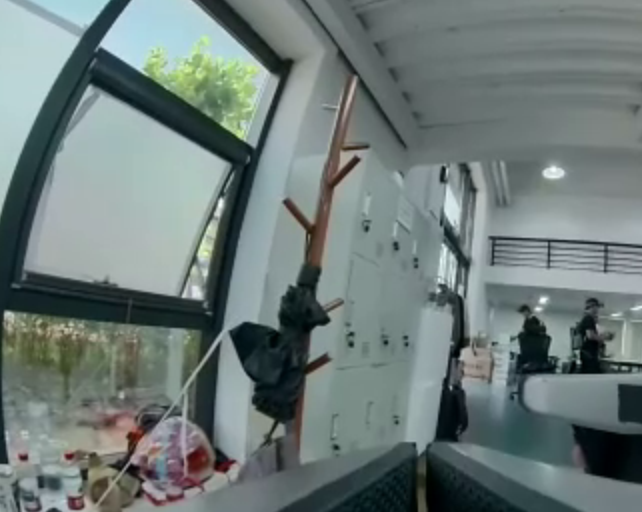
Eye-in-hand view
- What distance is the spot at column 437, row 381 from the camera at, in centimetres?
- Somewhere near 189.3 centimetres.
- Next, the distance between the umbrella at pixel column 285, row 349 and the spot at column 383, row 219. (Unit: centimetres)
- Around 96.0 centimetres.
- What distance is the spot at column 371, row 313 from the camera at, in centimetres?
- Around 127.4 centimetres.
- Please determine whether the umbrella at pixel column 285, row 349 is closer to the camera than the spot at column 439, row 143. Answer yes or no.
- yes
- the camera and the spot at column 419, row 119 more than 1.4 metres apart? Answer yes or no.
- yes
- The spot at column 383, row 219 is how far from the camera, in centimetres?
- It's roughly 134.9 centimetres from the lens.
